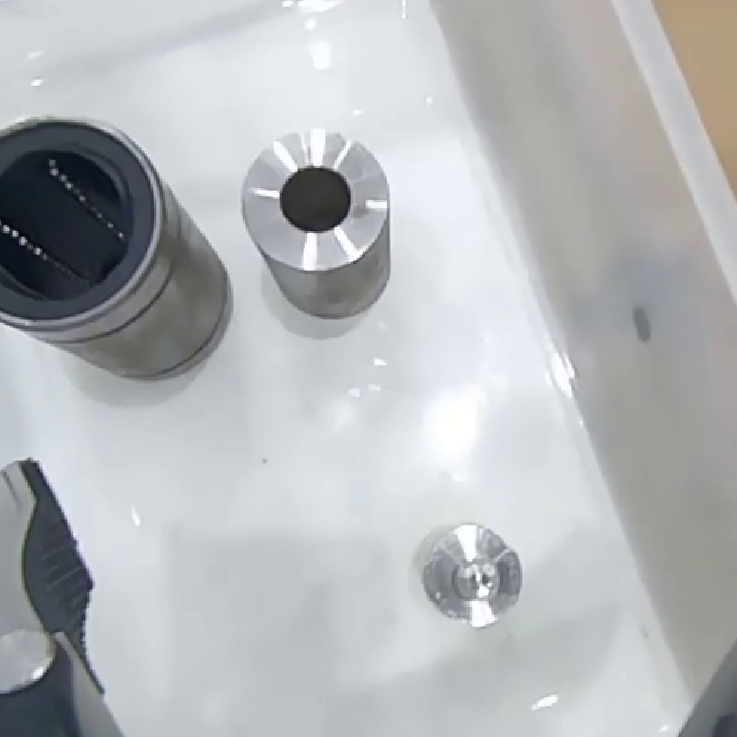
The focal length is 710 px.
Q: So how far is the small stud seen at <475, 574> from the bearing seen at <83, 252>, in inches? Digits only.
A: 5.9
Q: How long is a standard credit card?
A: A standard credit card is about 8.6 centimetres long.
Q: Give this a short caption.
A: Metal cylinders in a white tray
Q: Determine whether the small stud seen at <475, 574> is narrower than 0.8 inches. True or false?
A: False
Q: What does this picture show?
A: Three round metal parts stand in a shiny white tray, with parts of a gripper visible at the lower edges.
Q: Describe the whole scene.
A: A glossy white tray holds a large metal cylinder with a black-lined opening, a smaller silver tube and a small shiny round metal piece. Part of a gripper with a dark ridged pad shows at the lower left, and another dark piece is at the lower right corner. A tan surface is visible beyond the tray's wall at the top right.
